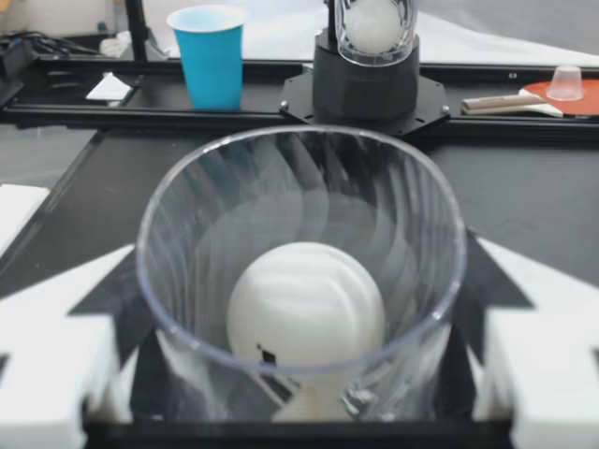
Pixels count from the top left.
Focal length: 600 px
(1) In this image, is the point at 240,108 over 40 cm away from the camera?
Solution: Yes.
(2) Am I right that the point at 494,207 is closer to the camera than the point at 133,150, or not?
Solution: Yes.
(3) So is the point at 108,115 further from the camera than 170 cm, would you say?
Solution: No.
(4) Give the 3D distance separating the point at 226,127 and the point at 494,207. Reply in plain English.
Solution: The distance of the point at 226,127 from the point at 494,207 is about 32.4 cm.
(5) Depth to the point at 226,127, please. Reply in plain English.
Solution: Seen from the camera, the point at 226,127 lies at a depth of 71.7 cm.
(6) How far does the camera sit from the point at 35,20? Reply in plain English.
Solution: In camera coordinates, the point at 35,20 has a depth of 246.0 cm.
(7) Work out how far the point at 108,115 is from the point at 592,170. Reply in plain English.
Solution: Going straight from the point at 108,115 to the point at 592,170 covers 56.2 cm.
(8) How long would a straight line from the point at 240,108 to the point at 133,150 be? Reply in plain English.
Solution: The point at 240,108 and the point at 133,150 sit about 16.0 cm from each other.
